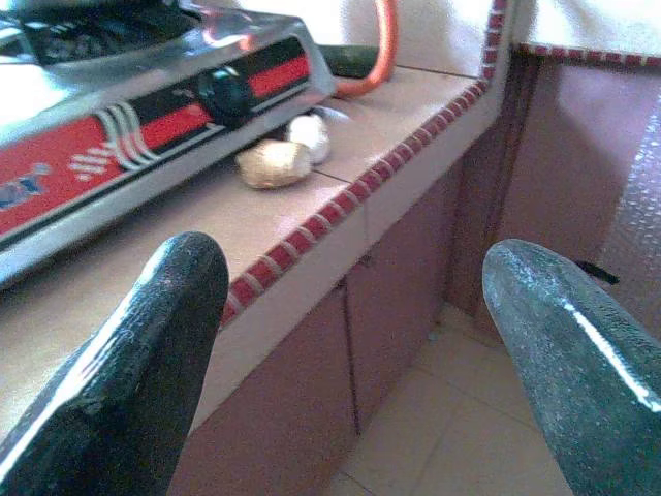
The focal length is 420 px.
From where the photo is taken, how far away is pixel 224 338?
278 mm

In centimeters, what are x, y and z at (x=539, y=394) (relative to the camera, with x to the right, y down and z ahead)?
(3.8, 2.7, 7.7)

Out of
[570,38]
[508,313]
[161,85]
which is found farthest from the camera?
[570,38]

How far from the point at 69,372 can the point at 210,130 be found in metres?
0.332

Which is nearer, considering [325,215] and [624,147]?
[325,215]

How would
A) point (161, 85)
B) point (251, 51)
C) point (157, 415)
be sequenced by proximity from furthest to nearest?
point (251, 51), point (161, 85), point (157, 415)

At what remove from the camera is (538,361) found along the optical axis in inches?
3.05

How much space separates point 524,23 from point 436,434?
73.5cm

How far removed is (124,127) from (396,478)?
2.551 feet

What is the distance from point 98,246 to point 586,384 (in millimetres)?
328

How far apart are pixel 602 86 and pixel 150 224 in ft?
1.831

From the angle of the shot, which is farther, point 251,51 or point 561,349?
point 251,51

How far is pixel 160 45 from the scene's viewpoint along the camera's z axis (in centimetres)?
38.3

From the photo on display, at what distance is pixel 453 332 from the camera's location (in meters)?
0.991

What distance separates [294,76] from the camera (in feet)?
1.395

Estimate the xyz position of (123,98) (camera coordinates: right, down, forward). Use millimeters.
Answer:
(-156, -111, 310)

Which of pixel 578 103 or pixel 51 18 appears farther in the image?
pixel 578 103

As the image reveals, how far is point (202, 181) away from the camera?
1.230 ft

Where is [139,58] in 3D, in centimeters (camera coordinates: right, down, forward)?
(-16.7, -16.4, 36.0)

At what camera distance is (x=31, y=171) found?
27.1 centimetres

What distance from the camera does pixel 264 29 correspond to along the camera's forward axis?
0.411m

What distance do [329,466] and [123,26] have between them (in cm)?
72.4

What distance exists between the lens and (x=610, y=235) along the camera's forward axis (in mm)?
576
